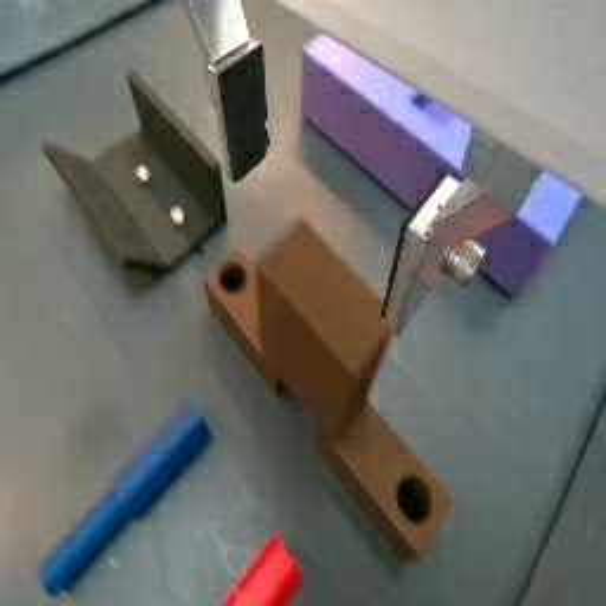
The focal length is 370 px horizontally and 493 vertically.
Locate a dark olive U-shaped block and estimate the distance from the camera (m). (x=147, y=178), 0.313 m
If I'm looking through this camera, how far away is pixel (x=429, y=330), in m? Answer in a sentence. It's 0.274 m away.
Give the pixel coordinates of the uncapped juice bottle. I can't see the uncapped juice bottle here.
